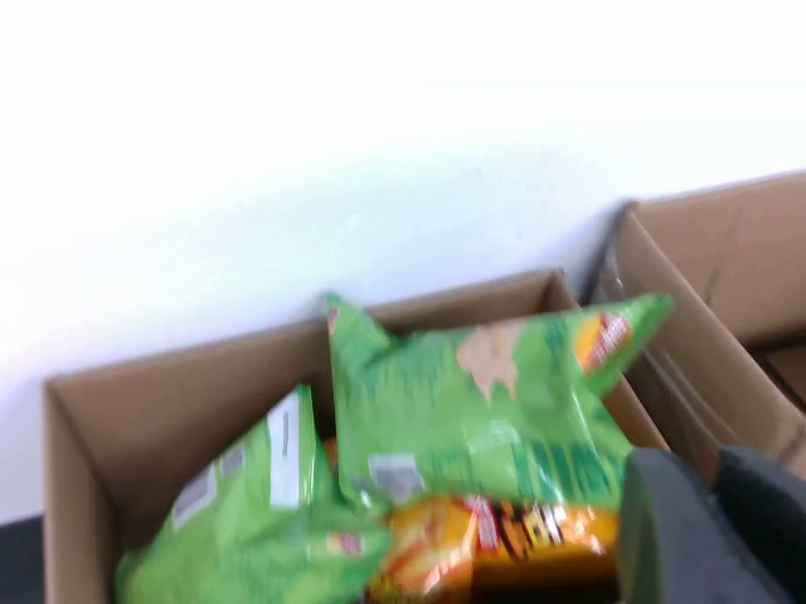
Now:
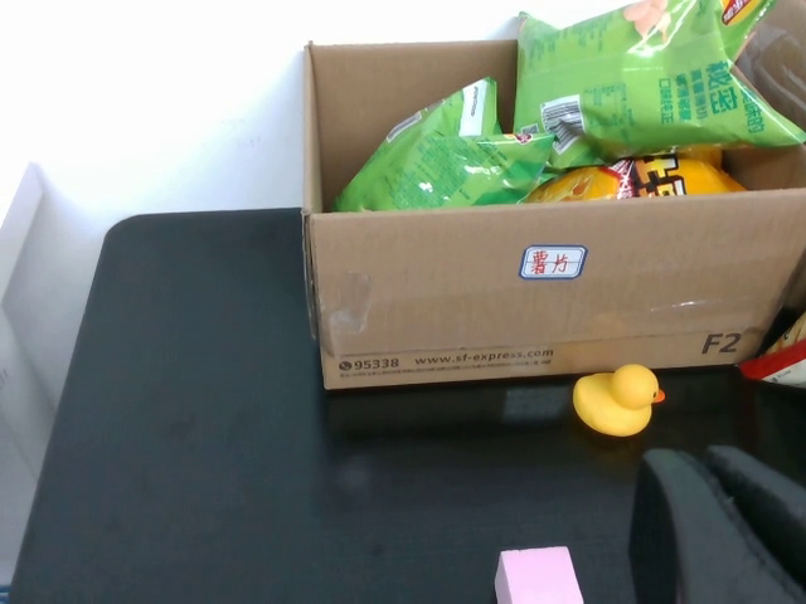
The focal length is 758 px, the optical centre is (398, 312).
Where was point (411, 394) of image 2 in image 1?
out of view
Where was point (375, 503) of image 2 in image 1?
out of view
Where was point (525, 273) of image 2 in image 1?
out of view
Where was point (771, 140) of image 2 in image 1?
hidden
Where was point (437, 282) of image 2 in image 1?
out of view
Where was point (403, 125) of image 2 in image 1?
[193, 498]
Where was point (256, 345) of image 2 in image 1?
out of view
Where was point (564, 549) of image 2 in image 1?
out of view
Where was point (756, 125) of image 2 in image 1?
hidden
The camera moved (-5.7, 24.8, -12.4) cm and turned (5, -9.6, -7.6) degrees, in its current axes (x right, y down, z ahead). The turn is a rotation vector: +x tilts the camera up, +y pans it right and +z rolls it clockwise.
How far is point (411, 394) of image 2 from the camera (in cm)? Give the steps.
Match in image 1: out of view, so can't triangulate
Depth ≈ 51.7 cm
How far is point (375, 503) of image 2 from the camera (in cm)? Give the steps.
Match in image 1: out of view, so can't triangulate
Depth ≈ 45.5 cm
